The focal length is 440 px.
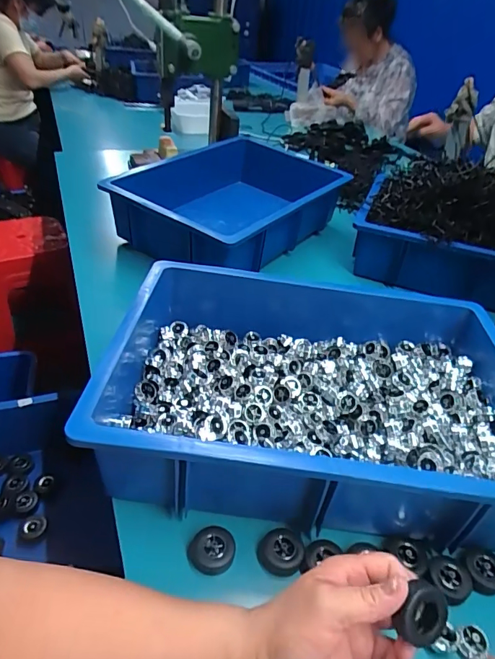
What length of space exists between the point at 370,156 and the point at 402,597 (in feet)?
5.340

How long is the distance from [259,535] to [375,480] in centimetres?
13.6

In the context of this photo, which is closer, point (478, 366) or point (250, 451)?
point (250, 451)

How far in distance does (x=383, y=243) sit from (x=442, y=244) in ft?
0.330

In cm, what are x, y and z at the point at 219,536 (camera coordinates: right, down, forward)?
(-2.5, 18.8, 40.0)

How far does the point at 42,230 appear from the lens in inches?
67.97

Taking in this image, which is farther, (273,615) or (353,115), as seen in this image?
(353,115)

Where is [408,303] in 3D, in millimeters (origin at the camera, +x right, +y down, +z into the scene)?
(224, -36, 613)

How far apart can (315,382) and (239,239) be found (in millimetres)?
296

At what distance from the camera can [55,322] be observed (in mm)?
1540

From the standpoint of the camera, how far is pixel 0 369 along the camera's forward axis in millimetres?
1366

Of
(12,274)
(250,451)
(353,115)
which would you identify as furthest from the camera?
(353,115)

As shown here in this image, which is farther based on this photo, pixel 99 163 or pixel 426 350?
pixel 99 163

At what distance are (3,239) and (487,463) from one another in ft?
5.592

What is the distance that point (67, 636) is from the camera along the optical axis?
29.6 cm

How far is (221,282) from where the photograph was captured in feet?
2.081

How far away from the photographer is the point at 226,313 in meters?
0.692

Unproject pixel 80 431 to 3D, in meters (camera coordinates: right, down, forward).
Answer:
(-0.136, 0.083, 0.358)

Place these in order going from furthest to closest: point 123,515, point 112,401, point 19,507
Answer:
point 19,507
point 112,401
point 123,515

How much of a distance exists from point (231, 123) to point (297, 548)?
4.110ft

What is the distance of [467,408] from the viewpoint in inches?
20.41

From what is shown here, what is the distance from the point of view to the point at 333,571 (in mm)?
313

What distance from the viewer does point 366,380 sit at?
550 mm
